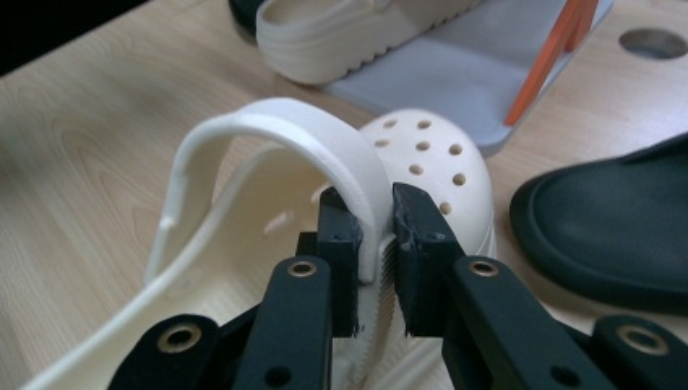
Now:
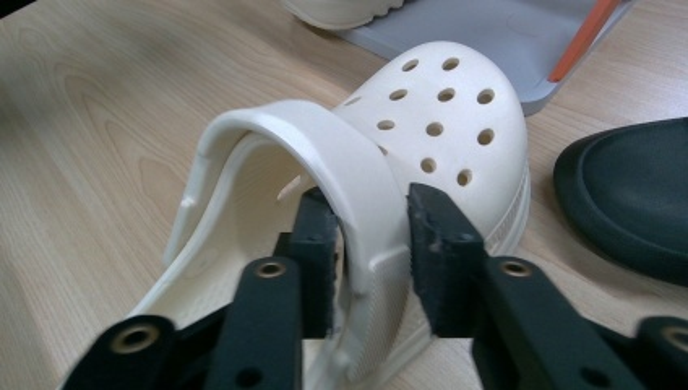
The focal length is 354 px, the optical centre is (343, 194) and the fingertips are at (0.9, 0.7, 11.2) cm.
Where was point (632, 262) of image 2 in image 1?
[581, 290]
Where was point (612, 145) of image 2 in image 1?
[559, 182]
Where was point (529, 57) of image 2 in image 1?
[486, 104]
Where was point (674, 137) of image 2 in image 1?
[610, 175]
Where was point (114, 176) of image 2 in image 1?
[108, 225]
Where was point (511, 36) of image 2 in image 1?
[470, 86]
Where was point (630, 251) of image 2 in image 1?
[578, 279]
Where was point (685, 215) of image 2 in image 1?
[621, 244]
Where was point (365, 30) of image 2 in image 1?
[341, 82]
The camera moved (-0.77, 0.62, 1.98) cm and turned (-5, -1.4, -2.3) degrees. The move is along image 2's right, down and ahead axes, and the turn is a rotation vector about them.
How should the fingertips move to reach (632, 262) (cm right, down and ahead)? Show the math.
Same point in image 1: (581, 290)
Lens distortion: small
Corrected for the turn = (581, 290) rotated by (5, 1.4, 2.3) degrees = (585, 268)
Shift in x = 585 - 632 = -47 px
Pixels from centre = 585 - 343 = 242 px
Depth = (focal length × move right - pixels from centre × move ahead) / shift = (354 × (-0.77) - 242 × 1.98) / (-47) = (-272.58 - 479.16) / (-47) = -751.74 / (-47) = 16.0 cm
Right of the camera = (x - centre x) × depth / focal length = (632 - 343) × 16.0 / 354 = 13.1 cm
Down from the camera = (y - centre y) × depth / focal length = (262 - 194) × 16.0 / 354 = 3.1 cm
Offset = (right, down, depth) - fingertips = (13.1, 3.1, 16.0) - (0.9, 0.7, 11.2) = (12.2, 2.4, 4.8) cm
Between the fingers? no
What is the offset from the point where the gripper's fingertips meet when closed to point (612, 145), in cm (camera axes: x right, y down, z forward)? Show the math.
Same point in image 1: (559, 182)
Lens distortion: small
Corrected for the turn = (559, 182) rotated by (5, 1.4, 2.3) degrees = (573, 160)
Shift in x = 573 - 612 = -39 px
Pixels from centre = 573 - 343 = 230 px
Depth = (focal length × move right - pixels from centre × move ahead) / shift = (354 × (-0.77) - 230 × 1.98) / (-39) = (-272.58 - 455.4) / (-39) = -727.98 / (-39) = 18.7 cm
Right of the camera ≈ 14.4 cm
Down from the camera ≈ -2.6 cm
Offset = (right, down, depth) - fingertips = (14.4, -2.6, 18.7) - (0.9, 0.7, 11.2) = (13.5, -3.3, 7.5) cm
Between the fingers? no
